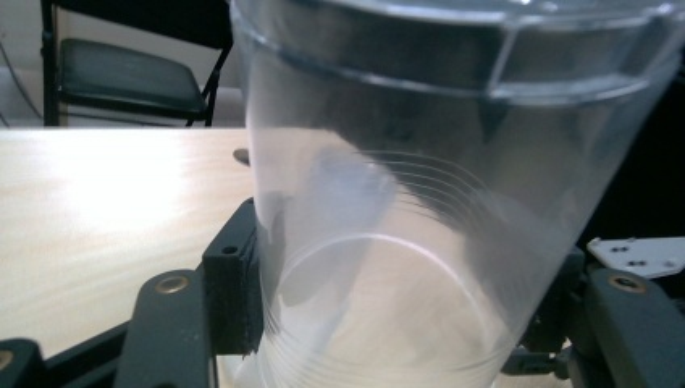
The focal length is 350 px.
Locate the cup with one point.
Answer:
[420,225]

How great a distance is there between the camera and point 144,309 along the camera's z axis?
0.061m

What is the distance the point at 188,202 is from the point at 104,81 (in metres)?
0.834

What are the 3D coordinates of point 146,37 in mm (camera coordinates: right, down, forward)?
(-729, -580, 1291)

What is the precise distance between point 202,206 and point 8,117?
1.254m

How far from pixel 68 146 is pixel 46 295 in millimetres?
201

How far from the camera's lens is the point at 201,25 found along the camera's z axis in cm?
96.5

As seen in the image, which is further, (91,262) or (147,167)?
(147,167)

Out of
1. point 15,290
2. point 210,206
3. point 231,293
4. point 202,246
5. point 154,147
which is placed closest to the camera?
point 231,293

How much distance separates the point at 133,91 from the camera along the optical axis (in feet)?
3.263

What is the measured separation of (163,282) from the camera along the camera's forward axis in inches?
2.71

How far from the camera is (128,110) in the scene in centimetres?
99.7

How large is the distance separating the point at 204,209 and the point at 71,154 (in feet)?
0.495

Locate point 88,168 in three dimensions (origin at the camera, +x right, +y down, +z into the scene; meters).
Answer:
(-0.268, -0.027, 0.366)

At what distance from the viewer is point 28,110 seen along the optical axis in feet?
3.903

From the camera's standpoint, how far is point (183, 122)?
133.2 cm

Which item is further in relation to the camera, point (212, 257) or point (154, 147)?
point (154, 147)

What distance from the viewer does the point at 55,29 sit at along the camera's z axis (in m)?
0.873
